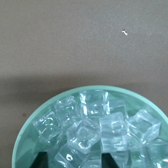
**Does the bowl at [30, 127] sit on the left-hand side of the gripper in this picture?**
yes

